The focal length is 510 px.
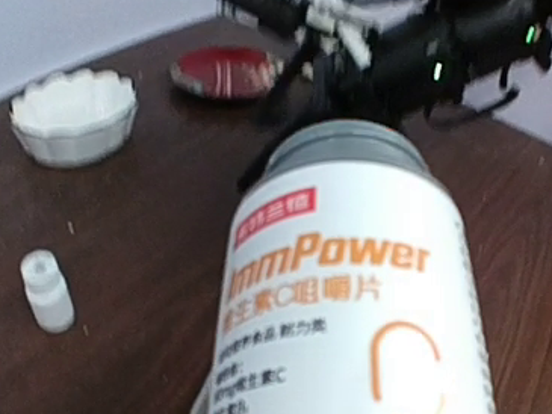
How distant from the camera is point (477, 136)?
0.610 metres

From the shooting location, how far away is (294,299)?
7.4 cm

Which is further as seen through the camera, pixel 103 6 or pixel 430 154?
pixel 103 6

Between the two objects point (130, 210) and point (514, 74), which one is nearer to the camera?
point (130, 210)

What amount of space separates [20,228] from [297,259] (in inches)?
16.06

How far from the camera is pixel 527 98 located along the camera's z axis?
678mm

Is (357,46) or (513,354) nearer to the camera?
(357,46)

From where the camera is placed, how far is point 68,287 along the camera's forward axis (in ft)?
1.211

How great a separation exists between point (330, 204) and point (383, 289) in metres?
0.018

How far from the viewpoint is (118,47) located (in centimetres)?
74.0

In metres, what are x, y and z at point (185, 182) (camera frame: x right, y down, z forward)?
(-0.087, -0.024, 0.482)

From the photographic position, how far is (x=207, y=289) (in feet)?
1.242

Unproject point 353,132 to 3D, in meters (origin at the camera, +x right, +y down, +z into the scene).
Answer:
(0.016, -0.015, 0.103)

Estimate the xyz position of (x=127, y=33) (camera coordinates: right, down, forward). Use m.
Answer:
(-0.240, -0.275, 0.763)

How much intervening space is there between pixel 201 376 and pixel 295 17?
229mm

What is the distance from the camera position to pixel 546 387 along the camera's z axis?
32.1cm

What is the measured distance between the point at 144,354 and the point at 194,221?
14.1 cm

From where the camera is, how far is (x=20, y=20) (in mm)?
597

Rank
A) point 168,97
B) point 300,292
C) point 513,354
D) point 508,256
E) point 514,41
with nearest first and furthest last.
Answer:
point 300,292
point 514,41
point 513,354
point 508,256
point 168,97

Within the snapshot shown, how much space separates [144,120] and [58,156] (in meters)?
0.125

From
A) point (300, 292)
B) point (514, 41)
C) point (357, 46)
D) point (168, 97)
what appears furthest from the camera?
point (168, 97)

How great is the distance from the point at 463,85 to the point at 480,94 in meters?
0.481

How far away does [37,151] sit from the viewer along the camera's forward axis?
1.545 ft
